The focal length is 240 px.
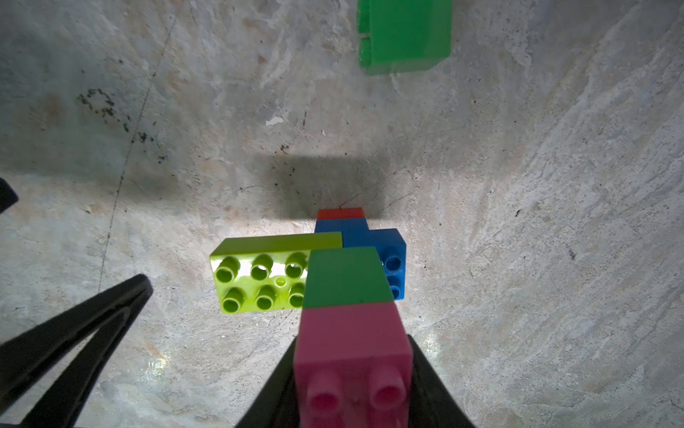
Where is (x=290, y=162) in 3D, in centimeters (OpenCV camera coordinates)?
(-3.9, -3.2, 16.4)

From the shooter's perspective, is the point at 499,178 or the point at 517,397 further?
the point at 517,397

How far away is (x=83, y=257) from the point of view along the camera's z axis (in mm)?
177

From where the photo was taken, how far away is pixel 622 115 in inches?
6.40

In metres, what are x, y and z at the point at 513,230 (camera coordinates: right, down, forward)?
(0.126, 0.013, 0.185)

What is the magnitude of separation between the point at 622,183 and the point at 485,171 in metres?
0.105

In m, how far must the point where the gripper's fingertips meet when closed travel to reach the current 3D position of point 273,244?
0.060

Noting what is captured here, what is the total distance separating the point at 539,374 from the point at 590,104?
22.3 cm

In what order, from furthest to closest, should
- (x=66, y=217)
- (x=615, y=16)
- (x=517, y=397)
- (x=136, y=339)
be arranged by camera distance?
(x=517, y=397), (x=136, y=339), (x=66, y=217), (x=615, y=16)

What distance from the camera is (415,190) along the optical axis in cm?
17.4

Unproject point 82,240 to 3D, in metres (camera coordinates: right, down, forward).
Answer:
(-0.192, 0.020, 0.173)

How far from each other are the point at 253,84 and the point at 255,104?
1.1cm

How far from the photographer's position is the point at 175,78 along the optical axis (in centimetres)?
14.5

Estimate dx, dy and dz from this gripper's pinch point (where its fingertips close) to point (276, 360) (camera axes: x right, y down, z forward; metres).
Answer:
(-0.064, 0.072, 0.117)

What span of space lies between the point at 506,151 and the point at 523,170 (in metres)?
0.019

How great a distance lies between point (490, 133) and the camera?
0.536 feet

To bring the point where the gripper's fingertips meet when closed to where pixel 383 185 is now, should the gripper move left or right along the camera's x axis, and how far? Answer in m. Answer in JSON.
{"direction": "right", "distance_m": 0.024}

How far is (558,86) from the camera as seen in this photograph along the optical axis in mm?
156

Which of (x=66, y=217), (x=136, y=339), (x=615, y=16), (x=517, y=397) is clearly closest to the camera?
(x=615, y=16)

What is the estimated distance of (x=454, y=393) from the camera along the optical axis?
233 mm

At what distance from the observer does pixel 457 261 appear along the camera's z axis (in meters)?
0.192

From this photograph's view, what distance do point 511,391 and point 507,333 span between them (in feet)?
0.225

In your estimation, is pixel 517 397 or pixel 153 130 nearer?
pixel 153 130

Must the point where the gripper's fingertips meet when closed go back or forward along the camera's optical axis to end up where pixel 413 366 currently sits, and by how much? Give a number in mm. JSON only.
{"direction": "back", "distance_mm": 20}

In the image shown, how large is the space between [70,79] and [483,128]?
0.849 ft

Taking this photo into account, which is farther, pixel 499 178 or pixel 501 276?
pixel 501 276

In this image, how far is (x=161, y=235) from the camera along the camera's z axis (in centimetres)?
17.4
